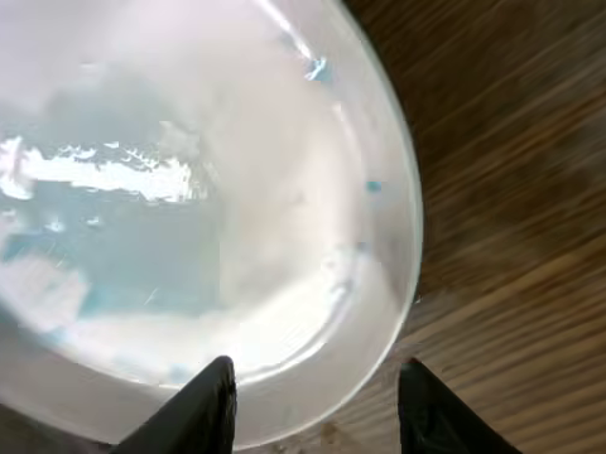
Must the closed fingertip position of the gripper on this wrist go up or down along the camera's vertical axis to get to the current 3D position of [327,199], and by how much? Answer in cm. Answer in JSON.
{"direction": "up", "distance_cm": 4.2}

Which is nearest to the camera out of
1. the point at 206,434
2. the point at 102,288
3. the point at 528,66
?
the point at 206,434

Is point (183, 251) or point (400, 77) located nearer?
point (400, 77)

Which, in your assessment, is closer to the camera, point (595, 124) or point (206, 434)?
point (206, 434)

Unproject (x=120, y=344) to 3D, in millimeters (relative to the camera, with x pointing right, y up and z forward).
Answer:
(-72, -46, 163)

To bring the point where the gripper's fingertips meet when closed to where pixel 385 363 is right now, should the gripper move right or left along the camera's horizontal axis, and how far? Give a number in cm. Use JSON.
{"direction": "right", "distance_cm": 2.7}

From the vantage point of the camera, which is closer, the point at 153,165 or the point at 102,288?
the point at 153,165

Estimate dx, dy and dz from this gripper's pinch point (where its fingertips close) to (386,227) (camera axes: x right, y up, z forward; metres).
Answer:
(0.021, 0.034, 0.022)

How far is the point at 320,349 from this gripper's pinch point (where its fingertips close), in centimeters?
5.0

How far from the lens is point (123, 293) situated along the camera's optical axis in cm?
15.1

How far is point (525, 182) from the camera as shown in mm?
111

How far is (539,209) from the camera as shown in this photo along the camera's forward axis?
11.3cm

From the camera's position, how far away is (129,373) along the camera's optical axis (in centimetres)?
17.0

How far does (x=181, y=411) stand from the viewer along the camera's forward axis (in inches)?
2.63

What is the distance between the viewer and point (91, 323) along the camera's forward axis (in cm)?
15.8

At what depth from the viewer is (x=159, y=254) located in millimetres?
140

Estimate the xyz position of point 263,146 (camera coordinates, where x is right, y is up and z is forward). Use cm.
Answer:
(-1.1, 2.3, 11.7)

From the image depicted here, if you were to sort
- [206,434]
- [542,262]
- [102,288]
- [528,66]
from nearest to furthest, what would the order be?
[206,434] → [528,66] → [542,262] → [102,288]

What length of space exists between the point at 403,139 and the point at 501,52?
3.1 cm

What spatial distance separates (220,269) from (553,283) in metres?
0.105

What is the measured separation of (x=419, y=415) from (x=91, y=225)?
115mm

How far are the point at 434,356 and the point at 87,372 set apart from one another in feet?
0.448

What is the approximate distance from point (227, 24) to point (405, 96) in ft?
0.161

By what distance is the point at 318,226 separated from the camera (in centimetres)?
12.4

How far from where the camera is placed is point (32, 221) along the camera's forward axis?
137 millimetres

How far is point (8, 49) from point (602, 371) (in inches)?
7.99

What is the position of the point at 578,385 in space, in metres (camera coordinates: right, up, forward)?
(0.093, -0.054, 0.134)
